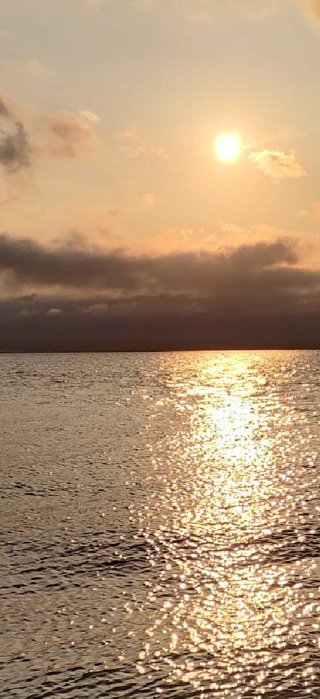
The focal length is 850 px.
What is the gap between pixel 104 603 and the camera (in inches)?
895

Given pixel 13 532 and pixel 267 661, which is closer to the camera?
pixel 267 661

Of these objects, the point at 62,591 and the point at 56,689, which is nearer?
the point at 56,689

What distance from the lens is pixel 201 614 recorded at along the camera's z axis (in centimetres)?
2160

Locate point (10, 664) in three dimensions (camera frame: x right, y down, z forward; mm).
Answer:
(-3394, 7165, 18617)

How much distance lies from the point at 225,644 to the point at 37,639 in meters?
4.60

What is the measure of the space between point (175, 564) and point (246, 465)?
23.6 m

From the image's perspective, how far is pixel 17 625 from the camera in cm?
2122

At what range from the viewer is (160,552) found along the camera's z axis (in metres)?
28.4

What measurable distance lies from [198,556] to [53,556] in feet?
15.9

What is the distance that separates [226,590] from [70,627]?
16.6 feet

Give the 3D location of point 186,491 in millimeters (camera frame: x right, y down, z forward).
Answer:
(1296, 7120, 41027)

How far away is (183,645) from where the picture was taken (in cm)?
1949

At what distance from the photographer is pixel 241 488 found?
137 ft

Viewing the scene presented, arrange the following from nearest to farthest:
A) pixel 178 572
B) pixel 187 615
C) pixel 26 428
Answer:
1. pixel 187 615
2. pixel 178 572
3. pixel 26 428

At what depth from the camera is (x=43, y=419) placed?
80664mm

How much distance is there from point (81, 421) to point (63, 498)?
1625 inches

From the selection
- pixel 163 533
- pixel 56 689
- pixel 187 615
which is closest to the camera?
pixel 56 689

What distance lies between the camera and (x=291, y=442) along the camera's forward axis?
62.3 metres

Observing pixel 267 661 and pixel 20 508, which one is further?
pixel 20 508

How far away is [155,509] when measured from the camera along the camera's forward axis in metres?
35.9

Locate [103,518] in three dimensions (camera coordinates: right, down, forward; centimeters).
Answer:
(-228, 695, 3389)

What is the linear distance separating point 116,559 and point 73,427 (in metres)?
45.7
